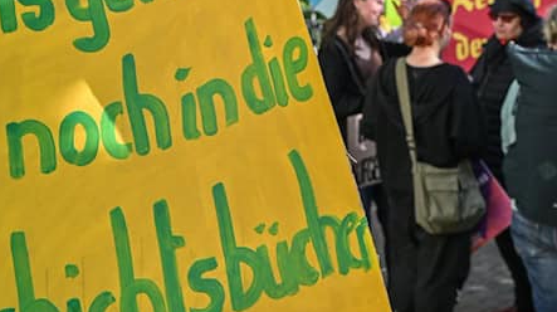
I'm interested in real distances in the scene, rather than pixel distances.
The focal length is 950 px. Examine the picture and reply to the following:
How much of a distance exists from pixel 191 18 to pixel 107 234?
0.35 meters

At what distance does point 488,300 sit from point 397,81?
207cm

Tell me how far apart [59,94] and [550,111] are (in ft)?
7.32

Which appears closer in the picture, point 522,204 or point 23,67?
point 23,67

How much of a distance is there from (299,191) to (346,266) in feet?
0.44

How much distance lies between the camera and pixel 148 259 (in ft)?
4.63

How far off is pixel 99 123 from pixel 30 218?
170 mm

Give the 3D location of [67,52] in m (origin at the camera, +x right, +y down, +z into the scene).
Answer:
(-0.32, -0.16, 1.45)

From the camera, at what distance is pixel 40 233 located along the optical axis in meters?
1.39

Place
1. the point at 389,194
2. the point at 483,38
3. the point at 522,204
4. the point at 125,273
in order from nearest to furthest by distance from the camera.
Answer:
the point at 125,273 → the point at 522,204 → the point at 389,194 → the point at 483,38

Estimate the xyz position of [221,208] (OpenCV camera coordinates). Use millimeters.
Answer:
(-83, 78, 1425)

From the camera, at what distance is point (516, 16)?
4.24 meters

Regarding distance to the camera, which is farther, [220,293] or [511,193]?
[511,193]

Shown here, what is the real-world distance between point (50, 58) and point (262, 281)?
18.1 inches

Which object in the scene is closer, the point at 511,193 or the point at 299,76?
the point at 299,76

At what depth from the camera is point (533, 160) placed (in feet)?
11.0

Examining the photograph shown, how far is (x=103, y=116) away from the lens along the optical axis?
144 cm

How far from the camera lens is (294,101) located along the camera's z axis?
1.44 meters

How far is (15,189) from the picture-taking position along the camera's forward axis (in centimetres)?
140

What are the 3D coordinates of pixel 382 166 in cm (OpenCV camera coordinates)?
(46, 5, 413)

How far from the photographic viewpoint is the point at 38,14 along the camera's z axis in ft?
4.79

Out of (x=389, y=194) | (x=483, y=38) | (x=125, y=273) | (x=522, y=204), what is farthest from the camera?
(x=483, y=38)

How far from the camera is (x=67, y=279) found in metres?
1.39
